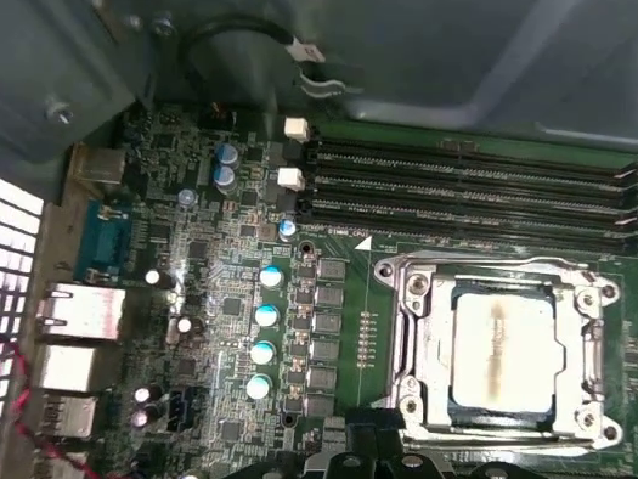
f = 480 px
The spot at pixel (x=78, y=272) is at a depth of 7.2 in.
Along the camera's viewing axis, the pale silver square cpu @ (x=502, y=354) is 7.2 in out.
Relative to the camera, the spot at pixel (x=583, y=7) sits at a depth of 5.1 in.
